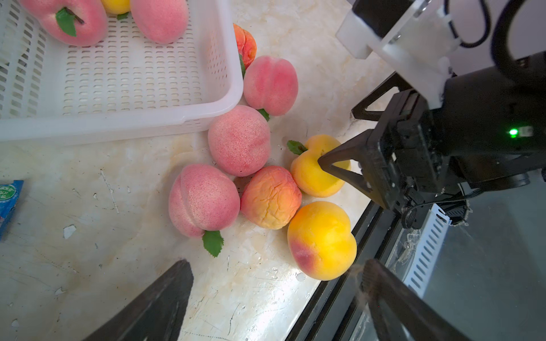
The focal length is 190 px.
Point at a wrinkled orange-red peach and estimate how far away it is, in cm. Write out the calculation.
Location: (272, 194)
Edges: (254, 223), (289, 172)
Apparent span = √((289 − 254)² + (223 − 172)²) = 62 px
Physical span ≈ 6.8 cm
Distance from the camera = focal length × physical span ÷ apparent span = 190 × 6.8 ÷ 62 = 20.8 cm
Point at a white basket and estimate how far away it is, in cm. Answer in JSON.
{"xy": [128, 88], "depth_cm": 27.0}
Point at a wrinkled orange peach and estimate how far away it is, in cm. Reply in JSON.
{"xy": [247, 46], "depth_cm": 28.8}
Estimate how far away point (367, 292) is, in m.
0.094
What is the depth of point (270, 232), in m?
0.263
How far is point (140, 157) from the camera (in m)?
0.252
